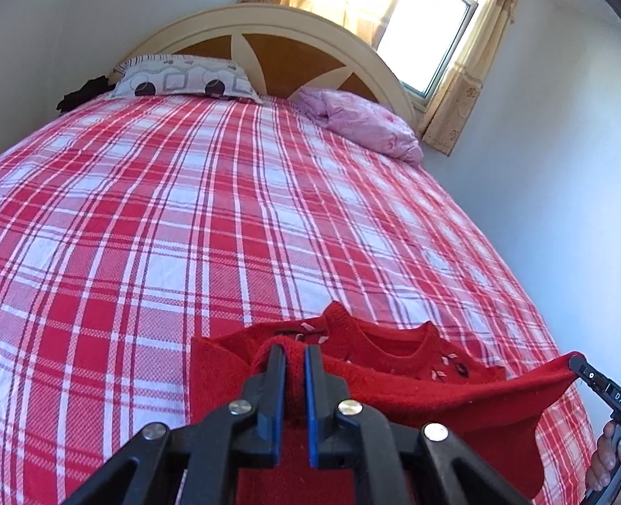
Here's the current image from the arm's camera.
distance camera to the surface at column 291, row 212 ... 45 cm
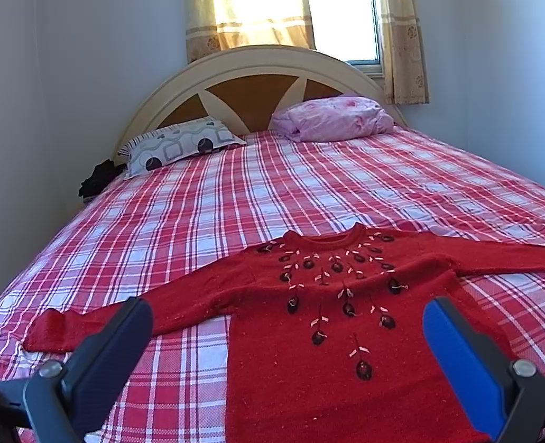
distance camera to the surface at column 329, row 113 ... 153 cm
